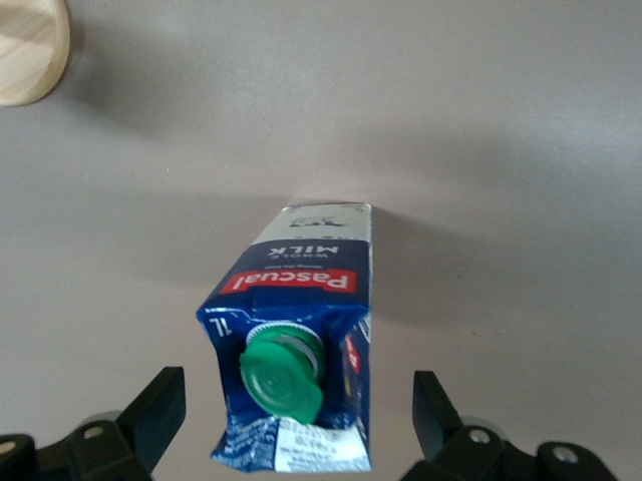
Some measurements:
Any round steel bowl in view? Nope.
is the spot at 9,154 further away than 70 centimetres from cam Nope.
